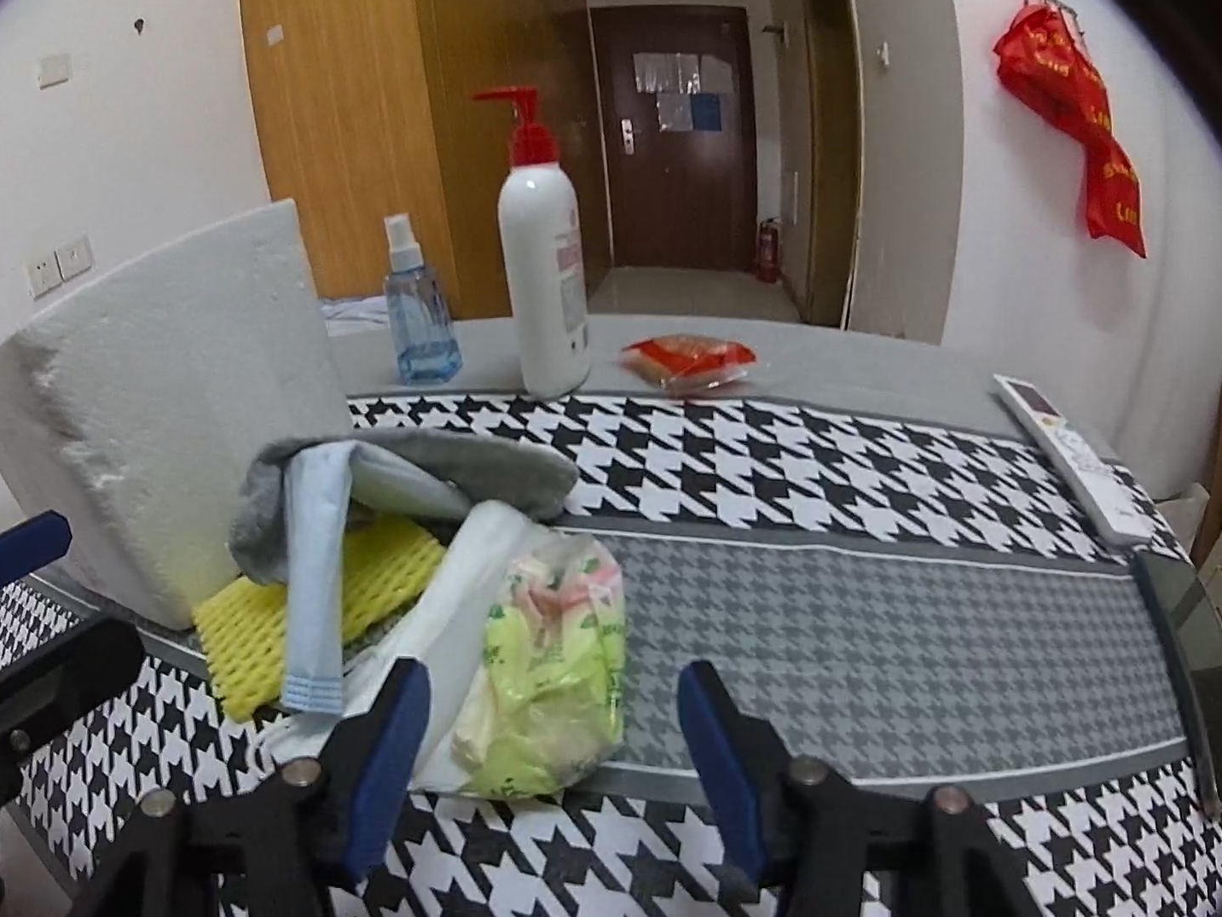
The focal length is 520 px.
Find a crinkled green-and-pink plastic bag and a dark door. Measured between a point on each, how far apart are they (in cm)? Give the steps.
Crinkled green-and-pink plastic bag: pixel (553, 679), depth ≈ 13.7 cm
Dark door: pixel (672, 133), depth ≈ 267.3 cm
Difference across the image ≈ 283.3 cm
Depth difference = 267.3 - 13.7 = 253.6 cm
Distance = √(difference across the image² + depth difference²) = √(283.3² + 253.6²) = 380.2 cm
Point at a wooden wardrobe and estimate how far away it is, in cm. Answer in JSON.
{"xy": [382, 124], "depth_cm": 100.8}
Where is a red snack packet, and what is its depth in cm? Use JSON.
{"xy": [689, 359], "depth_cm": 30.3}
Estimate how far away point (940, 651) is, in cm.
15.5
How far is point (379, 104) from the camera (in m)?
0.963
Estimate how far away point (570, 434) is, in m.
0.291
